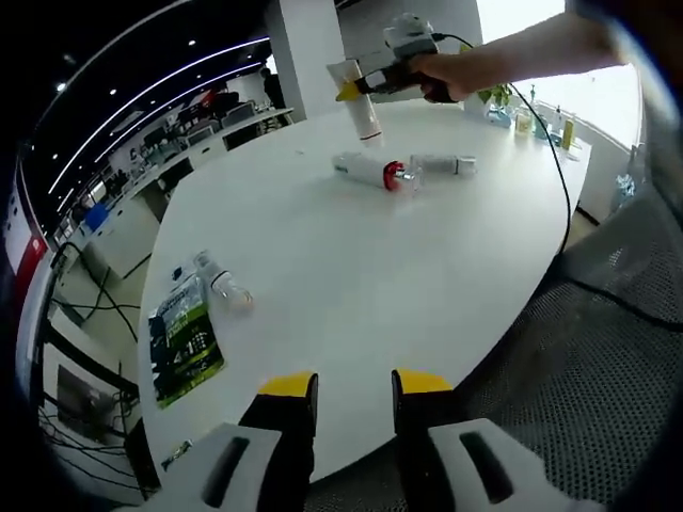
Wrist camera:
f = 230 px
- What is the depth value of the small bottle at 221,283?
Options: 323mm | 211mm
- 211mm
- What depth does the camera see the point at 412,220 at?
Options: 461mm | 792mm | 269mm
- 269mm
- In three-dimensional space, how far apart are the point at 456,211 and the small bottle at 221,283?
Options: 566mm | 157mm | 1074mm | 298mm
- 298mm
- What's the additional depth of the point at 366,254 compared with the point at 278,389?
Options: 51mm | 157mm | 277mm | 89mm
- 157mm
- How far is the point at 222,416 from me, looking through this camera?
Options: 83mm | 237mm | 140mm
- 140mm
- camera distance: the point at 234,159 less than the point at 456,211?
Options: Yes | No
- No
